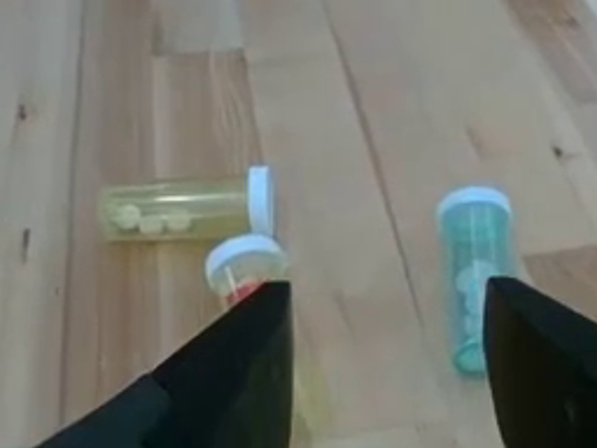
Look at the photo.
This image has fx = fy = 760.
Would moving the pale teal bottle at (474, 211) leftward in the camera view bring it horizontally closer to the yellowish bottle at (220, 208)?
yes
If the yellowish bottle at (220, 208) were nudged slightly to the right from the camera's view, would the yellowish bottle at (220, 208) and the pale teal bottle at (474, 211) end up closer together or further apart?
closer together
